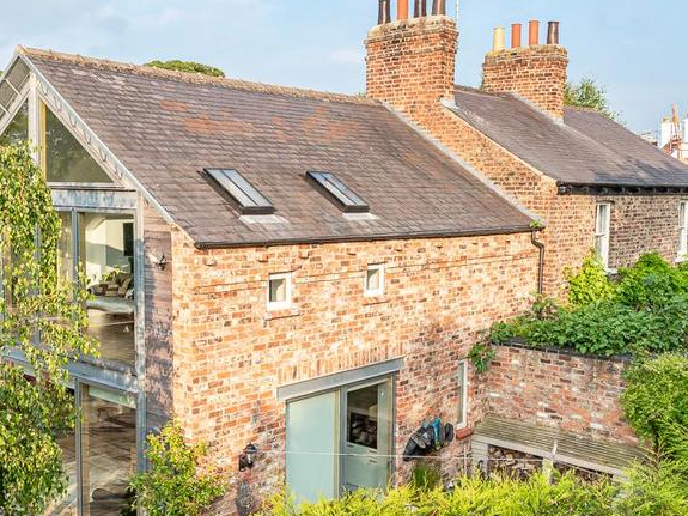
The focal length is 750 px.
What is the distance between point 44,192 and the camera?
22.2 feet

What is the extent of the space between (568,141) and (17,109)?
1383cm

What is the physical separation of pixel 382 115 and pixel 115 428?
10389mm

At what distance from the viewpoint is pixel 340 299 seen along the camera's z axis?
38.6ft

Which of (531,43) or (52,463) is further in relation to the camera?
(531,43)

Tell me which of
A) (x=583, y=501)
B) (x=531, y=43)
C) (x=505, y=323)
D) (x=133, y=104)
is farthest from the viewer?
(x=531, y=43)

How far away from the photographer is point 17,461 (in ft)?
20.3

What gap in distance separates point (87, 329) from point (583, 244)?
10864 millimetres

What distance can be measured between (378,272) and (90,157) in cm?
483

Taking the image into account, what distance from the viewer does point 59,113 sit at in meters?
11.6

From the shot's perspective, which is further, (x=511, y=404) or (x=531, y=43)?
(x=531, y=43)

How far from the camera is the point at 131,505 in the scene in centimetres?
1117

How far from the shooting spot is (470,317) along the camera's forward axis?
14650 millimetres

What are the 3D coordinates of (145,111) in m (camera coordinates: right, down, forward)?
(-3.27, -2.41, 12.57)

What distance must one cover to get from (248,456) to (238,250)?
2.90 metres

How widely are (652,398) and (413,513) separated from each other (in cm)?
716

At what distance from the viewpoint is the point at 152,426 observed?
10539 millimetres

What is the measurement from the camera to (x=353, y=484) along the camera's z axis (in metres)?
12.6

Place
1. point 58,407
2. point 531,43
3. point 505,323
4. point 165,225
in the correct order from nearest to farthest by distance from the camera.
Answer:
1. point 58,407
2. point 165,225
3. point 505,323
4. point 531,43

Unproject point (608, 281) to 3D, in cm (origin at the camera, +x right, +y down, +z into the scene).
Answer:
(608, 55, 1713)

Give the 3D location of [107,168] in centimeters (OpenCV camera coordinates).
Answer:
(-338, -129, 1090)

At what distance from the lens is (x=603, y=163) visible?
63.7ft

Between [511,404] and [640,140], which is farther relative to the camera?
[640,140]
